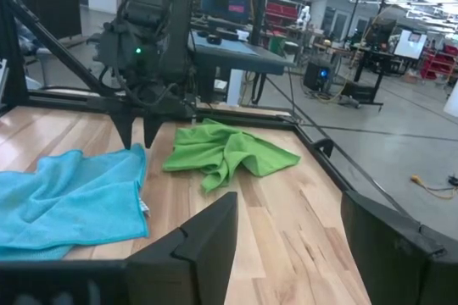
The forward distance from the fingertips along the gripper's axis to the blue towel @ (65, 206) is 24 centimeters.
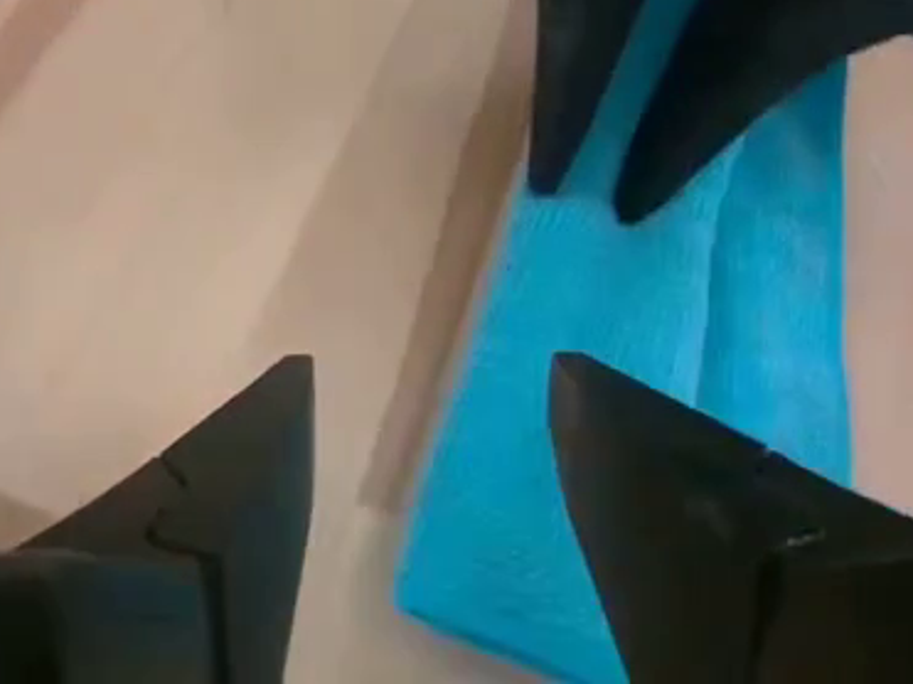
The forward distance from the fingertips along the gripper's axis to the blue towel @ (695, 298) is 8 centimeters.
